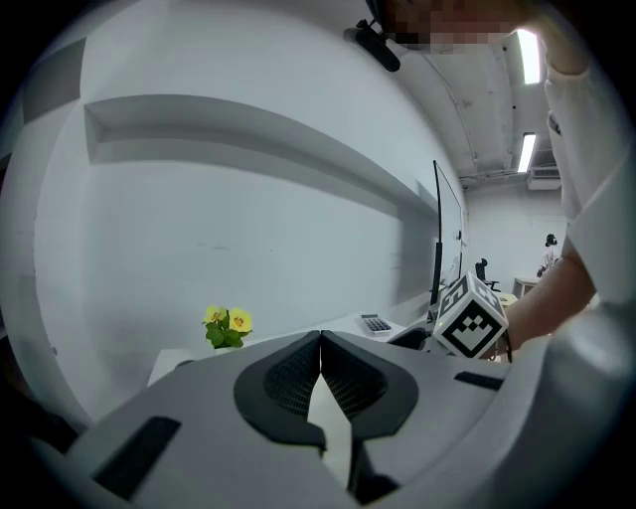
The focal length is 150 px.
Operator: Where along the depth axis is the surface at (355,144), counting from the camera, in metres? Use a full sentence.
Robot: The surface at (355,144) appears at a camera distance of 0.568 m.
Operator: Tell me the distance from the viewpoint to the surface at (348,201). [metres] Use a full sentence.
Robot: The surface at (348,201) has a depth from the camera of 0.771 m.
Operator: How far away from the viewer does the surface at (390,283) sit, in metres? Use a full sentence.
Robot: The z-distance from the camera to the surface at (390,283) is 1.030 m.
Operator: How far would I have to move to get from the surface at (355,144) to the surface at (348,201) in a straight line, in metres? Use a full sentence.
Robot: Taking depth into account, the surface at (355,144) and the surface at (348,201) are 0.287 m apart.
